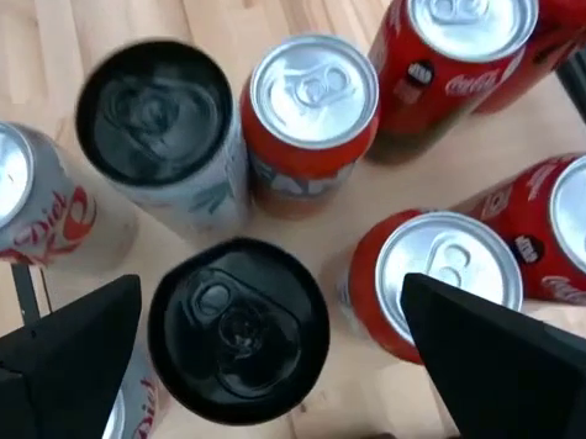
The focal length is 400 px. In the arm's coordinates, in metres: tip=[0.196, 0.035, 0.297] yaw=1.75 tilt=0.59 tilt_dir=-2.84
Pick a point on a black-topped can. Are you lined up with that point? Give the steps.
Black-topped can: pixel (158, 116)
Where the gripper would land: (273, 307)
Error right in the picture ≈ -0.039 m
Error up in the picture ≈ 0.059 m
Picture right, in the arm's axes = (cos(yaw), sin(yaw)) = (cos(1.75), sin(1.75)) = (-0.178, 0.984)
Picture up, in the arm's axes = (-sin(yaw), cos(yaw)) = (-0.984, -0.178)
Move = error right · picture right + error up · picture up = -0.039 · (-0.178, 0.984) + 0.059 · (-0.984, -0.178) = (-0.051, -0.049) m
New position = tip + move = (0.196, 0.035) + (-0.051, -0.049) = (0.145, -0.014) m
Length of the move = √((-0.051)² + (-0.049)²) = 0.071 m
Lined up (within 0.02 m)? 0.071 ≥ 0.02, so no
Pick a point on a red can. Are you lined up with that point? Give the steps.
Red can: pixel (560, 210)
Where the gripper would land: (273, 307)
Error right in the picture ≈ 0.112 m
Error up in the picture ≈ 0.034 m
Picture right, in the arm's axes = (cos(yaw), sin(yaw)) = (cos(1.75), sin(1.75)) = (-0.178, 0.984)
Picture up, in the arm's axes = (-sin(yaw), cos(yaw)) = (-0.984, -0.178)
Move = error right · picture right + error up · picture up = 0.112 · (-0.178, 0.984) + 0.034 · (-0.984, -0.178) = (-0.053, 0.104) m
New position = tip + move = (0.196, 0.035) + (-0.053, 0.104) = (0.143, 0.139) m
Length of the move = √((-0.053)² + 0.104²) = 0.117 m
Lined up (within 0.02 m)? 0.117 ≥ 0.02, so no
